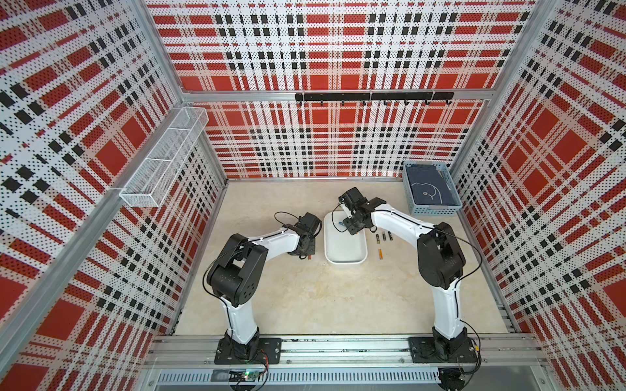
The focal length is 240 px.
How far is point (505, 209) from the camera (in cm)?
89.5
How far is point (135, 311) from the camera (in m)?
0.70
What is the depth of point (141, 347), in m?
0.72
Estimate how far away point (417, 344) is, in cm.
75.5
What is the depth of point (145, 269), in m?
0.74
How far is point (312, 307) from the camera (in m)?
0.84
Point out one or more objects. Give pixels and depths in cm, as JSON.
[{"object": "white wire mesh shelf", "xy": [148, 187], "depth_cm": 69.4}, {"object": "aluminium base rail", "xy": [305, 362], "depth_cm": 74.2}, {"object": "black hook rail", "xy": [448, 96], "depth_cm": 90.3}, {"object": "dark blue cloth in basket", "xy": [428, 186], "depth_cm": 108.5}, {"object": "green circuit board", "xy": [237, 375], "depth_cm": 72.8}]
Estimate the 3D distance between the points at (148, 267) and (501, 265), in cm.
124.3
